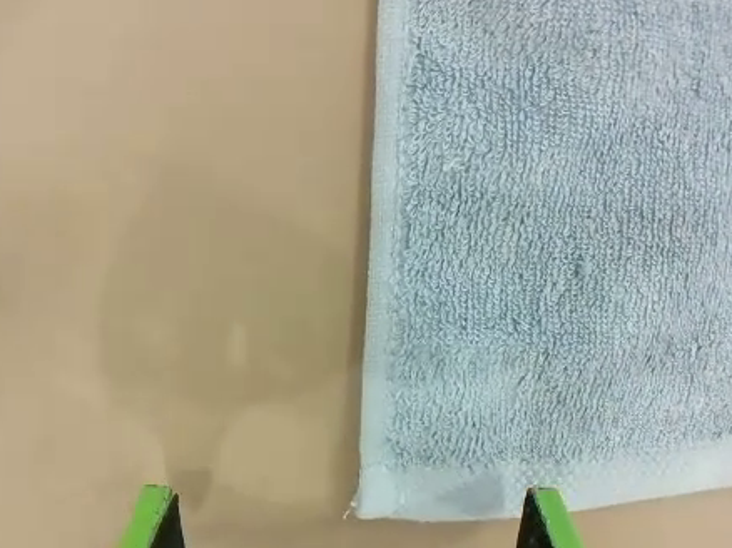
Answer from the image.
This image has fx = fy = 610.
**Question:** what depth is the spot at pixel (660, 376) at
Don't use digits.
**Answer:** Fifteen centimetres

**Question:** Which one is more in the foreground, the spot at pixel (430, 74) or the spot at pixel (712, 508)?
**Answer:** The spot at pixel (430, 74)

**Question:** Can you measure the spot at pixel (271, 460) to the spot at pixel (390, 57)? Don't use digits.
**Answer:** Ten centimetres

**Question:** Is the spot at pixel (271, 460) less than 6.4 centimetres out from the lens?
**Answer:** No

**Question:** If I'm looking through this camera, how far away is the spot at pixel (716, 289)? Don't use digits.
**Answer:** Fifteen centimetres

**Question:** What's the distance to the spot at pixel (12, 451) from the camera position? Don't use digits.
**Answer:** Fourteen centimetres

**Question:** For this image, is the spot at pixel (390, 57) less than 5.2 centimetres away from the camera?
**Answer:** No

